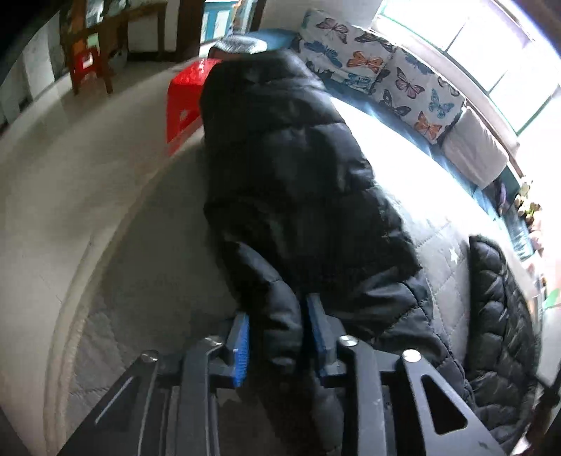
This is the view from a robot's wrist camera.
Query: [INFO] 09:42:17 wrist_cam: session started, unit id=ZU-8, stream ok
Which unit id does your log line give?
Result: ZU-8
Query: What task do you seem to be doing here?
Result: I seem to be handling or folding a dark padded garment.
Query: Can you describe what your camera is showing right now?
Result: A black quilted garment is spread over a grey padded surface in front of my gripper, with butterfly-patterned cushions by a bright window and a red object in the background.
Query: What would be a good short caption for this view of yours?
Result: Gripper over a black quilted garment
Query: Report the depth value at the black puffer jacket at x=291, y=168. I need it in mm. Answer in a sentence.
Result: I'd say 130 mm.
